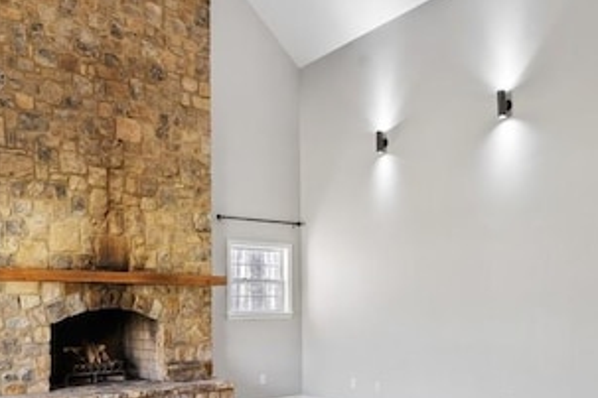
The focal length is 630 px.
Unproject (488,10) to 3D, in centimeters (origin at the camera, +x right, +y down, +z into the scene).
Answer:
(172, -167, 601)

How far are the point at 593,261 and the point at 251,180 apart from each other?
4.02 metres

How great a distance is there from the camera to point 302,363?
7647 mm

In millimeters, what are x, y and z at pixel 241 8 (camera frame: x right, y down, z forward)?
(-688, -2229, 7903)

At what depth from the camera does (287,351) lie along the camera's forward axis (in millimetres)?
7560

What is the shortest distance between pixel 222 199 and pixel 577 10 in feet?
13.3

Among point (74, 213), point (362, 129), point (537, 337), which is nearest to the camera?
point (537, 337)

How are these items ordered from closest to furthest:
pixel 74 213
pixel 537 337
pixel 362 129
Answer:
pixel 537 337 → pixel 74 213 → pixel 362 129

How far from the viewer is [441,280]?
6.11 m

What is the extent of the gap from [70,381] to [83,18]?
12.0 feet

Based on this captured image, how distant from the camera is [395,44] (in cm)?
698

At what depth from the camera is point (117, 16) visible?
6.82 m

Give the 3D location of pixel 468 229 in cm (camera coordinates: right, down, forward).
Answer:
(159, 31, 592)

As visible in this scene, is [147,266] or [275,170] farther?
[275,170]

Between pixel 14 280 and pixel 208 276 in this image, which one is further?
pixel 208 276

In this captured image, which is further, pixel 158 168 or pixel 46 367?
pixel 158 168

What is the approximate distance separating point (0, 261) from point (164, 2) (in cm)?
335

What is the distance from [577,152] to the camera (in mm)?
5163

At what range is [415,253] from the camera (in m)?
6.42

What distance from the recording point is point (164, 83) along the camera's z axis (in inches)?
278

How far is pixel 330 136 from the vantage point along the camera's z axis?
766 cm

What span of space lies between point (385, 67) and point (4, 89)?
383 cm

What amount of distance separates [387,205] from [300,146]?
1713 mm
